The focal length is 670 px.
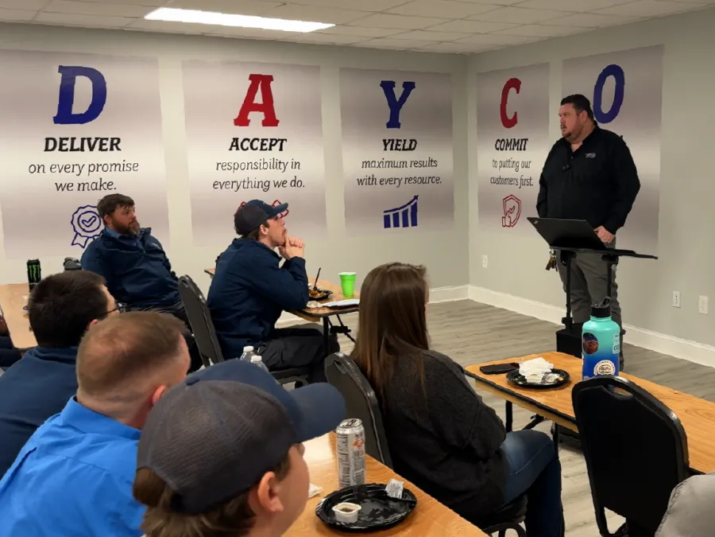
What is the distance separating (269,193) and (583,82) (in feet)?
9.79

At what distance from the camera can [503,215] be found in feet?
22.9

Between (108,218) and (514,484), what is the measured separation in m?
3.14

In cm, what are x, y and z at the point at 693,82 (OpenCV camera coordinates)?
(247, -137, 493)

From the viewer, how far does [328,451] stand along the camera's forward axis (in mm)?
1921

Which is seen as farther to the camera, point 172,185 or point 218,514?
point 172,185

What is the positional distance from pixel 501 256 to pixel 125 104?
395 cm

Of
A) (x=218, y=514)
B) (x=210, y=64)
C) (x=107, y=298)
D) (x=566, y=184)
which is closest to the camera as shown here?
(x=218, y=514)

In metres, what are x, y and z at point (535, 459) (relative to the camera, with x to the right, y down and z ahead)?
(0.58, 0.62, 2.19)

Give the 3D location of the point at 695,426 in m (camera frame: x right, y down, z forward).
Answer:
(1.01, 0.47, 2.00)

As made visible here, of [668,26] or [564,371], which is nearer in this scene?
[564,371]

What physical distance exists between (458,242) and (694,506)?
6488mm

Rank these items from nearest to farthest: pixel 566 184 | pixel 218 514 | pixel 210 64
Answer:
pixel 218 514, pixel 566 184, pixel 210 64

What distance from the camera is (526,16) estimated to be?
5.14 m

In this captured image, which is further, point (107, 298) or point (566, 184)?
point (566, 184)

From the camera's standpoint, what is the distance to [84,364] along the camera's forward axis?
1.43 m

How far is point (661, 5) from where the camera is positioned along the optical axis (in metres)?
4.74

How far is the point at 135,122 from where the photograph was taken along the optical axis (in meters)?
5.76

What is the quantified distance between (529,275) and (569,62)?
2033 mm

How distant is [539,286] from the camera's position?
21.4 ft

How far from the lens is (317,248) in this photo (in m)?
6.64

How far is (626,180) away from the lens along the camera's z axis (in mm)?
4633

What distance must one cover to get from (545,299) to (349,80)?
9.41 feet
